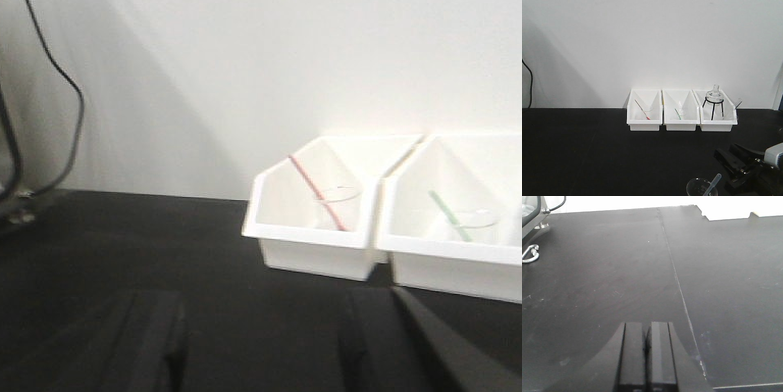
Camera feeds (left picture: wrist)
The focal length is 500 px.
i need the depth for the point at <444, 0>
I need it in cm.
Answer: The camera is 59.8 cm from the point at <444, 0>.
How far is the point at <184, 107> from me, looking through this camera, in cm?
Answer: 86.1 cm from the camera.
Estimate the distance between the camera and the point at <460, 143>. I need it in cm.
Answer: Roughly 63.8 cm from the viewpoint.
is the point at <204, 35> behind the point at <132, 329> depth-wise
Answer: Yes.
